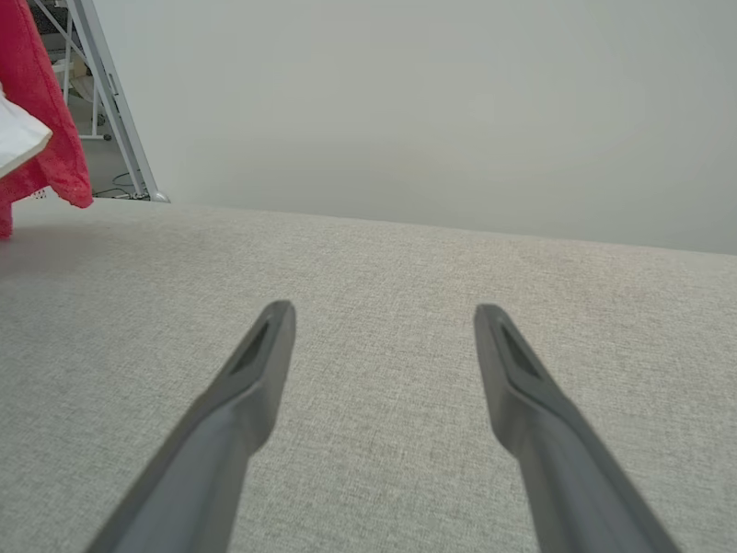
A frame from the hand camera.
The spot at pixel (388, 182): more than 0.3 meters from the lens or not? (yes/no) Yes.
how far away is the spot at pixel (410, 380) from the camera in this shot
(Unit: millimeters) 239 millimeters.
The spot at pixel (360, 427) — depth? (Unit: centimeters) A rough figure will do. 22 centimeters.
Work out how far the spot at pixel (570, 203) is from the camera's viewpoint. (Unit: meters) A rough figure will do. 0.55 meters.
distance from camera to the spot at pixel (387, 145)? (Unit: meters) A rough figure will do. 0.61 meters.
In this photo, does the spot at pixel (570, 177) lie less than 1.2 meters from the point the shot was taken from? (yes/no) Yes.
